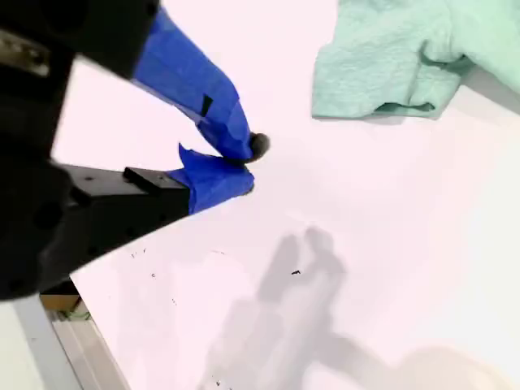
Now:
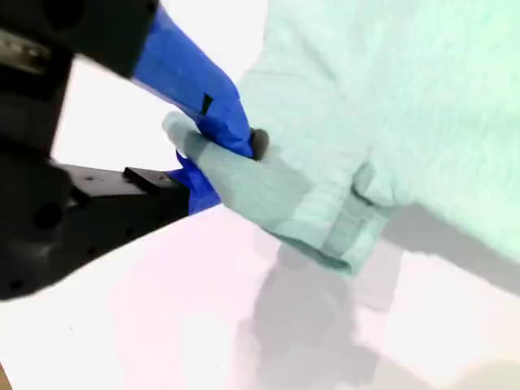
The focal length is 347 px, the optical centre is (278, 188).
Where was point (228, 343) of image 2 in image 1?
[223, 214]
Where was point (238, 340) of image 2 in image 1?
[231, 213]
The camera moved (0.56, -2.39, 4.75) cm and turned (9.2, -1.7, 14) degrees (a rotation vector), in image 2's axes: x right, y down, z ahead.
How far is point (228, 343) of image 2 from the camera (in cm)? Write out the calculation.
Match in image 1: (223, 214)
Lens distortion: too large to triangulate
Depth by eye: about 18.6 cm
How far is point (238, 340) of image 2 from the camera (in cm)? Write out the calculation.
Match in image 1: (231, 213)
Lens distortion: too large to triangulate
Depth by eye: about 18.1 cm
